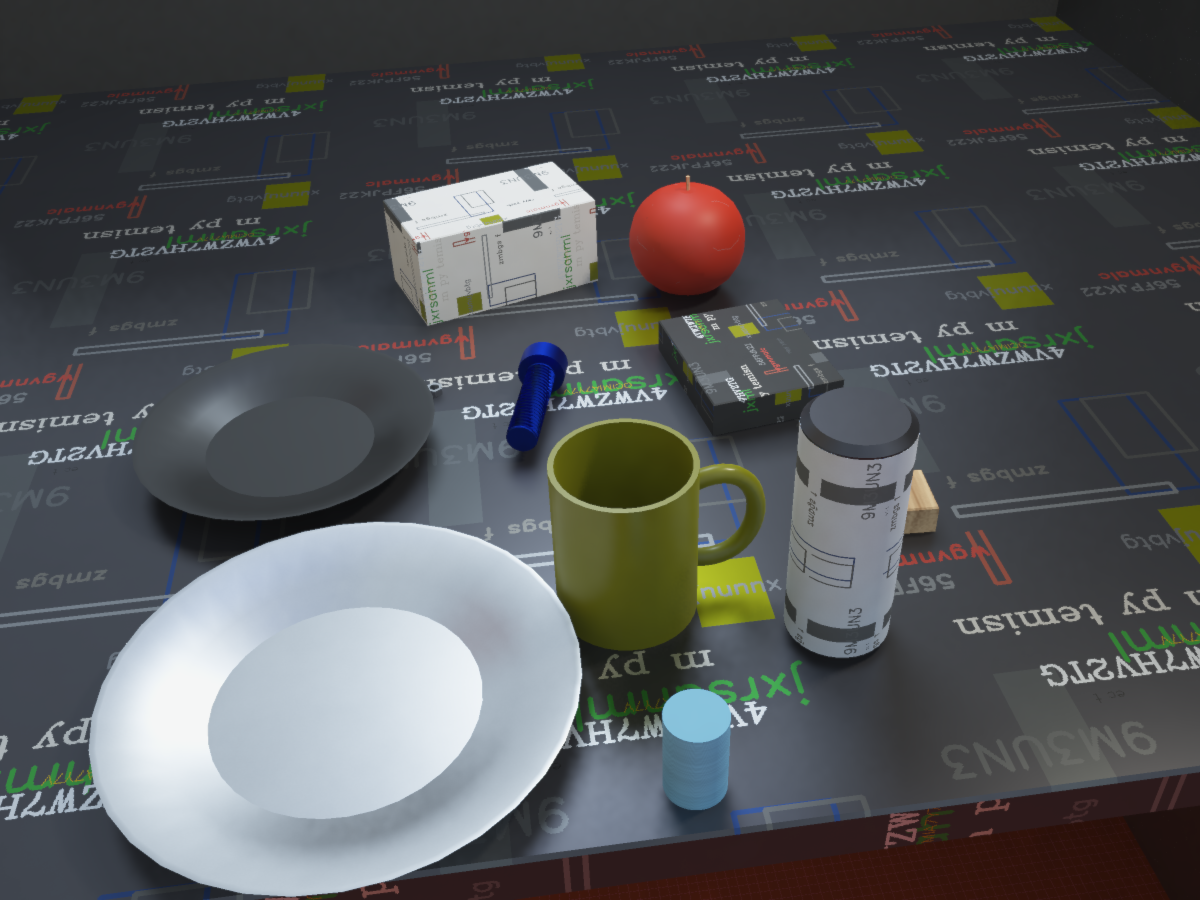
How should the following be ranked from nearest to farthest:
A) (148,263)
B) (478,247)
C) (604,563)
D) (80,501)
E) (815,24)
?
(604,563)
(80,501)
(478,247)
(148,263)
(815,24)

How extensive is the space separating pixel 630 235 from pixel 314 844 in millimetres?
506

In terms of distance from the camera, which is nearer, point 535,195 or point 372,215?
point 535,195

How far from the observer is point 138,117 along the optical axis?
3.976 feet

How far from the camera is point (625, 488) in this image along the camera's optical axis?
64.4 centimetres

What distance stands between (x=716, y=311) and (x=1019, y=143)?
1.431ft

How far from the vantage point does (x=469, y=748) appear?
0.564 meters

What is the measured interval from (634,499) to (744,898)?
0.843m

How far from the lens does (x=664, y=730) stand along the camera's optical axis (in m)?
0.521

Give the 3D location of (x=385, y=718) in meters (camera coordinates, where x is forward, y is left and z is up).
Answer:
(0.581, 0.103, -0.129)

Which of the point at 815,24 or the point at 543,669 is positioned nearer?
the point at 543,669

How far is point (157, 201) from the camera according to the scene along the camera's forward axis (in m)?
1.056

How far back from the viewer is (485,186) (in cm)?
90.1

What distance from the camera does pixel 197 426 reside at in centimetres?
77.0

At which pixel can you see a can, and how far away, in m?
[848, 519], 0.547 m

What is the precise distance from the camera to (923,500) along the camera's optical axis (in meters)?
0.674

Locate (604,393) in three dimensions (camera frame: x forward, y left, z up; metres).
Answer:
(0.800, -0.003, 0.037)

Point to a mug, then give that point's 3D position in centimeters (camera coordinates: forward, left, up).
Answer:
(640, 550), at (57.6, -1.9, -4.8)

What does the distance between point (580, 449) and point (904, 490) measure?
0.165m
